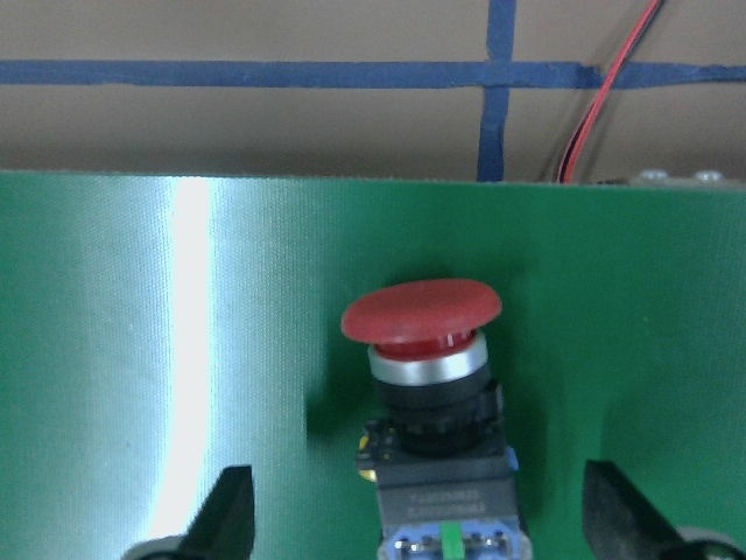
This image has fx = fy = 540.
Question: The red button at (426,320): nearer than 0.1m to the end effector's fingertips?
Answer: yes

